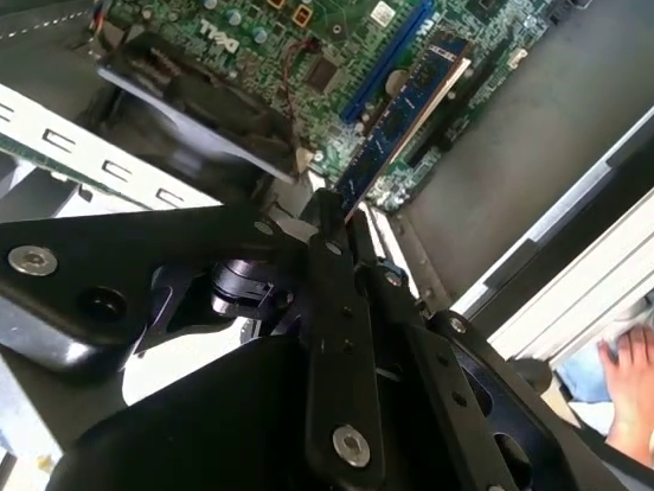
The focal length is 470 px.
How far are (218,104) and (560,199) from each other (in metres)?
0.166

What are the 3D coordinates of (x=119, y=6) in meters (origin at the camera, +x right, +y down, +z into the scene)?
(-0.129, -0.148, 0.282)

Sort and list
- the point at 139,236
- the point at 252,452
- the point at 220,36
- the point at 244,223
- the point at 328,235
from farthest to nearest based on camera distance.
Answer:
the point at 220,36, the point at 328,235, the point at 244,223, the point at 139,236, the point at 252,452

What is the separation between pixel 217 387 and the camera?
0.236ft

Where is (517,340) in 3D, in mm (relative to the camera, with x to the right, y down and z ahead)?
(200, 100, 498)

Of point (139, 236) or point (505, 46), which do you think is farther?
point (505, 46)

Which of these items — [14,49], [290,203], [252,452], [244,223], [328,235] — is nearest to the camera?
[252,452]

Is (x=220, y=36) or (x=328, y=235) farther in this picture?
(x=220, y=36)

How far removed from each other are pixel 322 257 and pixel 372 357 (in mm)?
34

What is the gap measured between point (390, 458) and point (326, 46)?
0.287 meters

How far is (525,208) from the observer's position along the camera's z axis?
267 millimetres

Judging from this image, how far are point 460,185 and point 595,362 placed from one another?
778 millimetres

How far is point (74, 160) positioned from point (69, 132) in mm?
11

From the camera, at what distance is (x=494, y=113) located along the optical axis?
331 millimetres

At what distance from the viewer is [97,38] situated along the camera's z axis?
22.1 centimetres

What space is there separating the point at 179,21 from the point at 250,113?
9.7 centimetres

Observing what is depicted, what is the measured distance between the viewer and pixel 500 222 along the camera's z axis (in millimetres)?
279

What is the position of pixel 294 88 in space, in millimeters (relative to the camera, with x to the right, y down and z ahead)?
(-23, -108, 320)

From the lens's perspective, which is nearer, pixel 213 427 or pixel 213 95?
pixel 213 427

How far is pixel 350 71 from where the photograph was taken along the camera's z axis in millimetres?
318

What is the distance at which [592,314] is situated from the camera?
492 mm

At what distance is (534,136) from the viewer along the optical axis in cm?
28.6

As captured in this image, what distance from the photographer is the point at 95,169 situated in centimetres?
17.4
